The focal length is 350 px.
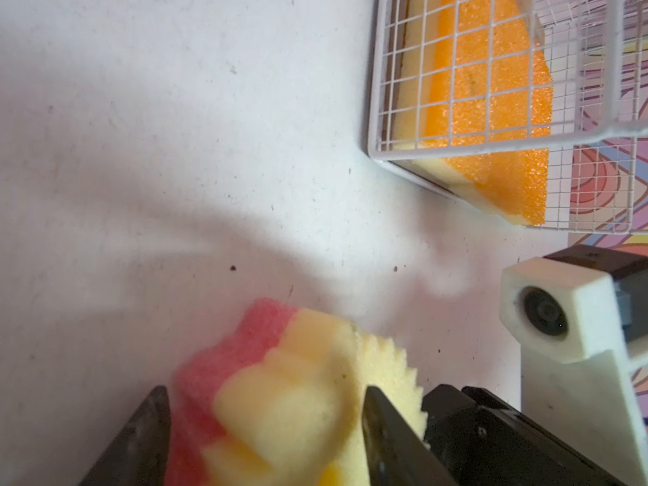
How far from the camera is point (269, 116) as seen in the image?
0.385 feet

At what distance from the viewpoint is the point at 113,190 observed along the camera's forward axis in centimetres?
8.1

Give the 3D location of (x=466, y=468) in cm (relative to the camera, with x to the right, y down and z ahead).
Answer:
(6.8, 10.4, 20.1)

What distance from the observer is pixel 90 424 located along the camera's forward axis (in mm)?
84

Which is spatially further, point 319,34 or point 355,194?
point 355,194

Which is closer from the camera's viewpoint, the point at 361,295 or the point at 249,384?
the point at 249,384

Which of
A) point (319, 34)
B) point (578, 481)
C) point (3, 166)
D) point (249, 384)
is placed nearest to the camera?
point (3, 166)

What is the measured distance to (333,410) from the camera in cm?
9.7

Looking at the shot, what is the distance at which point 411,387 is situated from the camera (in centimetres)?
12.8

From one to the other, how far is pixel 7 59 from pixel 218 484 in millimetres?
99

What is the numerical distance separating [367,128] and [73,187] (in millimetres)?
126

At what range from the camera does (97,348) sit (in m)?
0.083

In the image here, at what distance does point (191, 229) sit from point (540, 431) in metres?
0.181

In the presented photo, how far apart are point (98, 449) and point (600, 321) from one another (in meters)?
0.172

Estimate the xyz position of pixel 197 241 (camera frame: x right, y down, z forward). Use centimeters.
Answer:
(-3.8, -0.1, 10.2)

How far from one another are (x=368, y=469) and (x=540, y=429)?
0.128m

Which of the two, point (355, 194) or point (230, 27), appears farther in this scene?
point (355, 194)

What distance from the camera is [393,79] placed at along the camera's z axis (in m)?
0.156

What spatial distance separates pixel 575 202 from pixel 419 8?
69.0 cm

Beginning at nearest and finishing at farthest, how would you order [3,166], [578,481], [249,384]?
1. [3,166]
2. [249,384]
3. [578,481]

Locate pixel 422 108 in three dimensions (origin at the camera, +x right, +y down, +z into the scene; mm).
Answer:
(39, -52, 149)

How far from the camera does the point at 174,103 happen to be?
90 mm

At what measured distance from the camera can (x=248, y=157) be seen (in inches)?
4.44
